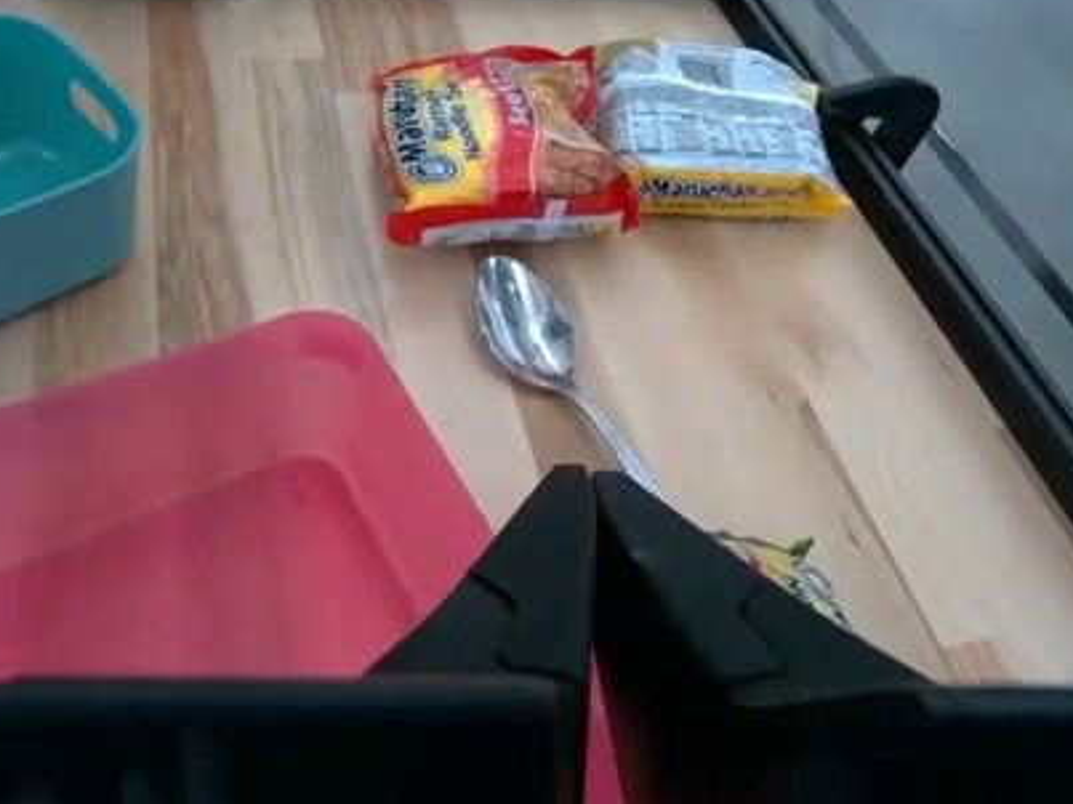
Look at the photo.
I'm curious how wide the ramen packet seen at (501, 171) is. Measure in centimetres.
9.3

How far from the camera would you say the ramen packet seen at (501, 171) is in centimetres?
36.8

